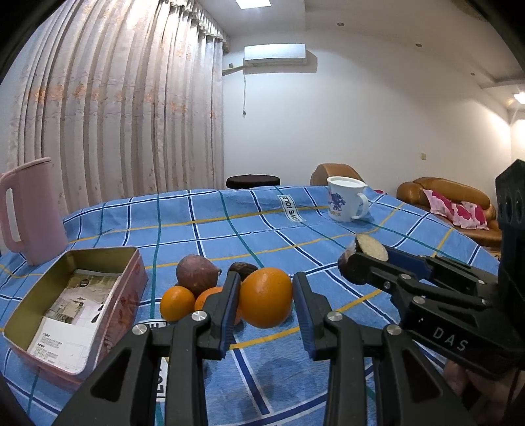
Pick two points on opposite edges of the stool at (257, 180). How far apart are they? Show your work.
True size ≈ 60.2 cm
Opposite edges: (226, 183), (279, 178)
Apparent size = √((279 - 226)² + (183 - 178)²) = 53 px
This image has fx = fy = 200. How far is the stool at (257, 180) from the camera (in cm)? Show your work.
Distance from the camera = focal length · true size / apparent size = 200 · 60.2 / 53 = 227.2 cm
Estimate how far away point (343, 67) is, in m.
1.903
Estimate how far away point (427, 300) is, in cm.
6.9
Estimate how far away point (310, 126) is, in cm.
233.7
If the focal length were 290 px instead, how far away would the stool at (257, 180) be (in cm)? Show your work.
Distance from the camera = focal length · true size / apparent size = 290 · 60.2 / 53 = 329.4 cm
